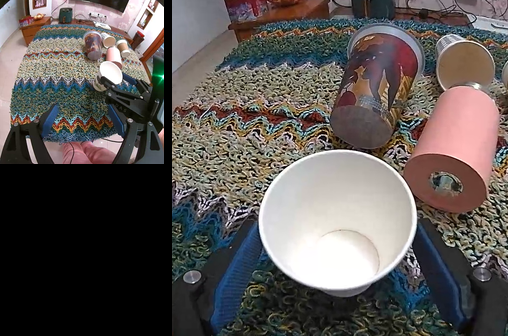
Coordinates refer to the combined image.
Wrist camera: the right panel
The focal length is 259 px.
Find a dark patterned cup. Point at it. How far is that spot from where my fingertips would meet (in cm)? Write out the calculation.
Where the fingertips would meet: pixel (340, 226), depth ≈ 12.9 cm
Dark patterned cup: pixel (378, 86), depth ≈ 20.7 cm
Forward = object depth - fingertip depth = 20.7 - 12.9 = 7.8 cm
Right of the fingertips ≈ 3.2 cm
Down from the fingertips ≈ -9.4 cm
Distance = √(forward² + right² + down²) = √(7.8² + 3.2² + (-9.4)²) = 12.6 cm
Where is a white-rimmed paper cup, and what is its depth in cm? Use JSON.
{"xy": [464, 65], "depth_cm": 25.3}
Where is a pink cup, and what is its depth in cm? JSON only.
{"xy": [458, 145], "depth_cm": 15.8}
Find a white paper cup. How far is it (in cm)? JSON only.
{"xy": [338, 228], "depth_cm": 16.4}
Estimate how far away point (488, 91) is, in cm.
28.6
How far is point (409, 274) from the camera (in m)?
0.165
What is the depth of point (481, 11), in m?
1.216
